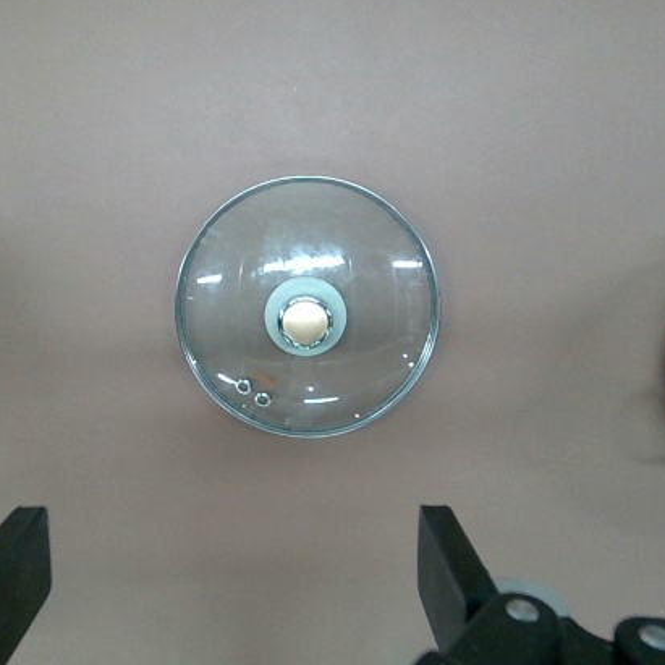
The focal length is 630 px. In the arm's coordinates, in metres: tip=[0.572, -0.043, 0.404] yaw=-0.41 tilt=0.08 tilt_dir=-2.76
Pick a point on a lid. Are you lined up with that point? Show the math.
Lid: at (308, 292)
Spot straight below the gripper: (290, 286)
Gap right in the image ≈ 0.016 m
Gap up in the image ≈ -0.004 m
Image right, in the arm's axes = (cos(yaw), sin(yaw)) = (cos(-0.41), sin(-0.41)) = (0.917, -0.399)
Image up, in the arm's axes = (-sin(yaw), cos(yaw)) = (0.399, 0.917)
Move = gap right × image right + gap up × image up = 0.016 × (0.917, -0.399) + (-0.004) × (0.399, 0.917) = (0.013, -0.010) m
Target = tip + move = (0.572, -0.043) + (0.013, -0.010) = (0.585, -0.053) m
Length of the move = √(0.013² + (-0.010)²) = 0.016 m
Lined up (within 0.02 m)? 0.016 < 0.02, so yes
